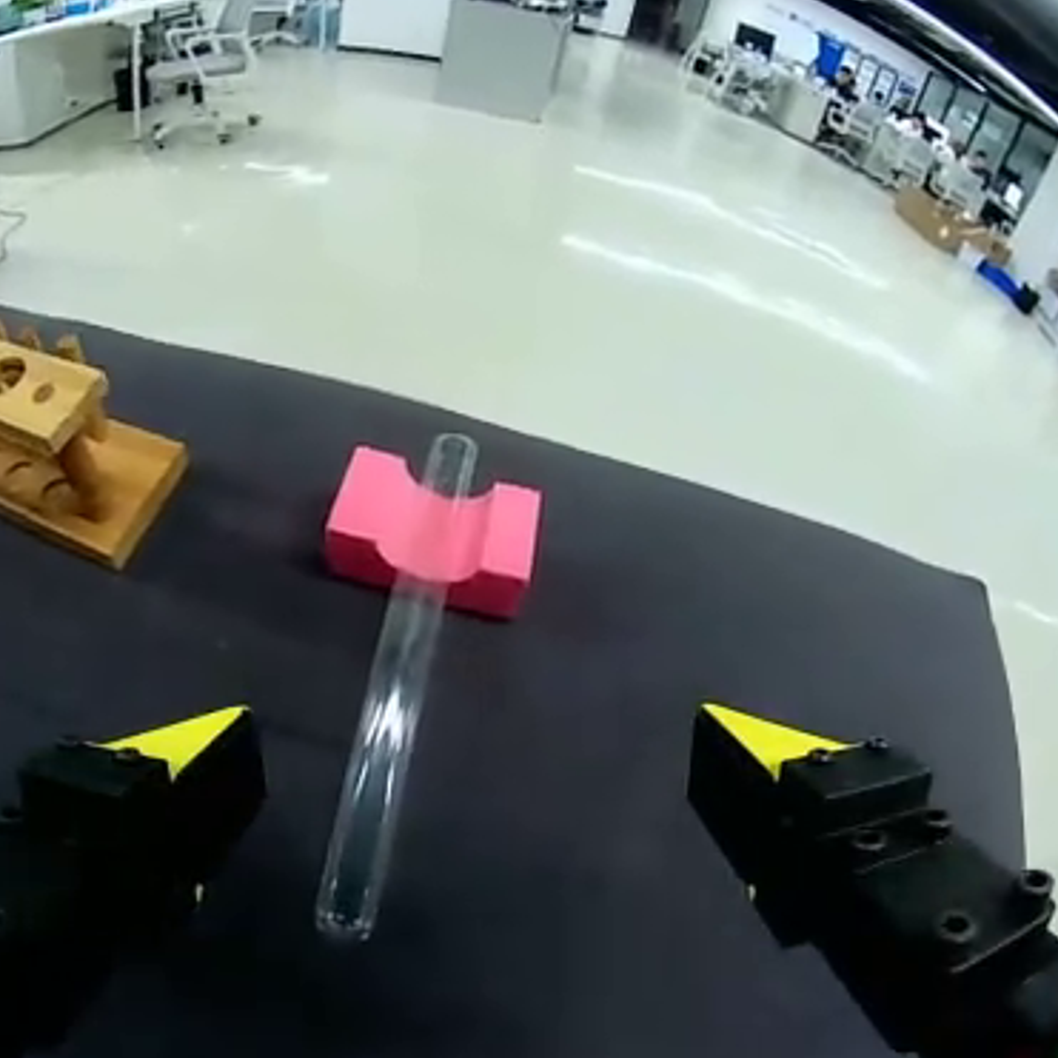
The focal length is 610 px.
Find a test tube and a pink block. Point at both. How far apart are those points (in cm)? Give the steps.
Test tube: pixel (363, 839), depth ≈ 18.4 cm
Pink block: pixel (483, 551), depth ≈ 22.8 cm
Difference in the image plane ≈ 10.8 cm
Depth difference = 22.8 − 18.4 = 4.4 cm
Distance = √(difference in the image plane² + depth difference²) = √(10.8² + 4.4²) = 11.7 cm
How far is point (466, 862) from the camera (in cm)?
18.7
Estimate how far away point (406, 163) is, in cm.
238.9
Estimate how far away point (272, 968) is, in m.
0.147
